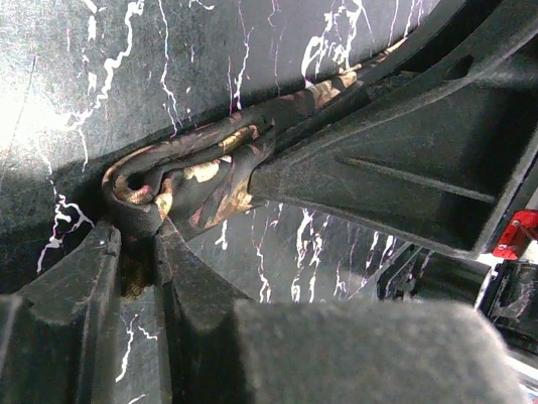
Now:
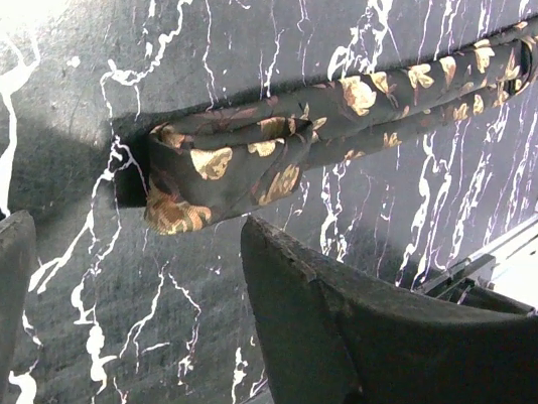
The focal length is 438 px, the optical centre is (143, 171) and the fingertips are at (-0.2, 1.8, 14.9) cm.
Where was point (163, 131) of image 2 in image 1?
[114, 178]
